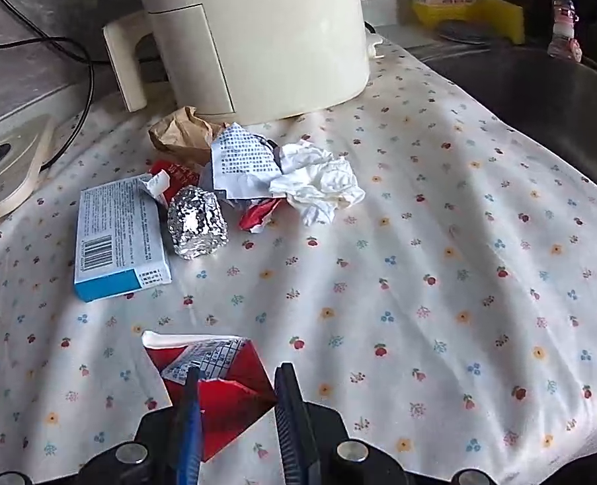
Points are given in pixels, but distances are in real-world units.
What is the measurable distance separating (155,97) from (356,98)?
229 millimetres

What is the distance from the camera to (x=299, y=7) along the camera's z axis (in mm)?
303

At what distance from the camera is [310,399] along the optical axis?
19.4cm

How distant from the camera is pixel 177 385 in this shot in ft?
0.39

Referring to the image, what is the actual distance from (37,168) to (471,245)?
0.43 metres

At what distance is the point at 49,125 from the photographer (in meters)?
0.45

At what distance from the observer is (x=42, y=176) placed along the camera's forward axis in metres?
0.40

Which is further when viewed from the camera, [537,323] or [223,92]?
[223,92]

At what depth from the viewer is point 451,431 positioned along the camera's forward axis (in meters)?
0.17

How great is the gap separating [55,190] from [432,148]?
361mm

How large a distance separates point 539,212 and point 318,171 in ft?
0.53

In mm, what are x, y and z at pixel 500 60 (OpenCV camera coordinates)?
(303, -266, 499)

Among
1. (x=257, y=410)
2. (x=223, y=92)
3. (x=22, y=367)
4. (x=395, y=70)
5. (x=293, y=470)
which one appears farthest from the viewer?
(x=395, y=70)

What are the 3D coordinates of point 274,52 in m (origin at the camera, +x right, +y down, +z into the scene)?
(-0.016, -0.165, 0.326)

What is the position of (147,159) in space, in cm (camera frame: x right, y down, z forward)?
(-14.1, -8.1, 36.2)

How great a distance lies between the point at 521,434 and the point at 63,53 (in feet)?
2.09

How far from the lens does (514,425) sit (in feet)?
0.54

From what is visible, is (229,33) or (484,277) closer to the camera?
(484,277)

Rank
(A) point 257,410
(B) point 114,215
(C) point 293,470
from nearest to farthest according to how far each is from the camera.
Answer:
1. (C) point 293,470
2. (A) point 257,410
3. (B) point 114,215

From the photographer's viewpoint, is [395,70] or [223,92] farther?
[395,70]

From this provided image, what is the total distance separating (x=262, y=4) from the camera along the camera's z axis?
293mm

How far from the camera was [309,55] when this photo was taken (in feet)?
1.10

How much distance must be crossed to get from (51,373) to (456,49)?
0.58 m
